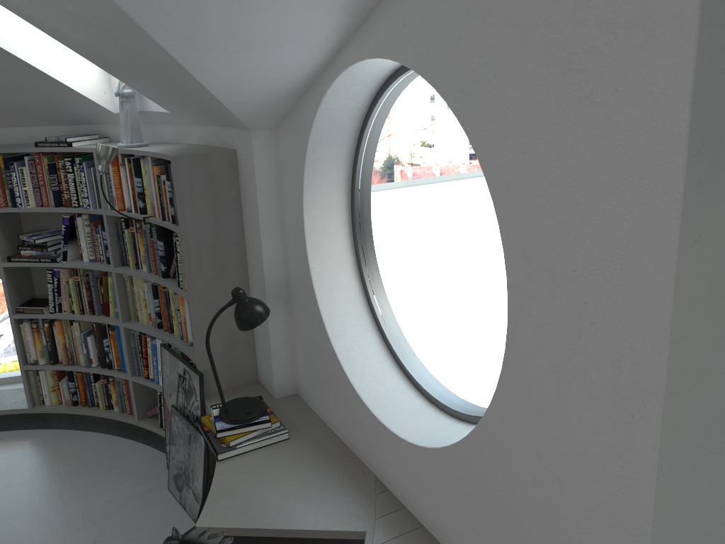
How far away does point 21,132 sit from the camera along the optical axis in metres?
4.39

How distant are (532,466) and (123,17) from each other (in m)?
1.80

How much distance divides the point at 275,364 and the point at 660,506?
231 centimetres

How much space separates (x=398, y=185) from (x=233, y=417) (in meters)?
17.5

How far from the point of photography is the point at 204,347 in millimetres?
3514

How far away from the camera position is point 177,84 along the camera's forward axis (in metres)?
2.76

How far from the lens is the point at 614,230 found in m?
1.41

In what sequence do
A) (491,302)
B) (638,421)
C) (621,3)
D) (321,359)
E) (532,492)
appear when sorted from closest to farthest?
(621,3) < (638,421) < (532,492) < (321,359) < (491,302)

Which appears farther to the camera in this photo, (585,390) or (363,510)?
(363,510)

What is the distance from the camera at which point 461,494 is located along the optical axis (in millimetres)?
2174

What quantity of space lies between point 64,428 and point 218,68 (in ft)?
11.3

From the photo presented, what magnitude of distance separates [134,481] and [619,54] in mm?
3801

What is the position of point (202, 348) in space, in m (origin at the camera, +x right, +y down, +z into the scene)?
(-0.89, 0.53, 3.51)

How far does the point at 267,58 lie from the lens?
92.0 inches

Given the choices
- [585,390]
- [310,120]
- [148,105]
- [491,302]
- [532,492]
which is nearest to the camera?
[585,390]

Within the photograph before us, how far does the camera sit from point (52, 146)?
402 centimetres

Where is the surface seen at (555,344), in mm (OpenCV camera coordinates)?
(505, 239, 1643)

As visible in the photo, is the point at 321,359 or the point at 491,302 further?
the point at 491,302

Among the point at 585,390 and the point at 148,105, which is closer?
the point at 585,390

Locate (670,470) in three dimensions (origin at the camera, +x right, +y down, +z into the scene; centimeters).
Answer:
(71, 50, 145)

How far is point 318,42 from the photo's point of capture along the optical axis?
2304mm

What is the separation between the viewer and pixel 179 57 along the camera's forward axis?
2.17m

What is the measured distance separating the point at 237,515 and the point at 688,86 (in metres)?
2.26
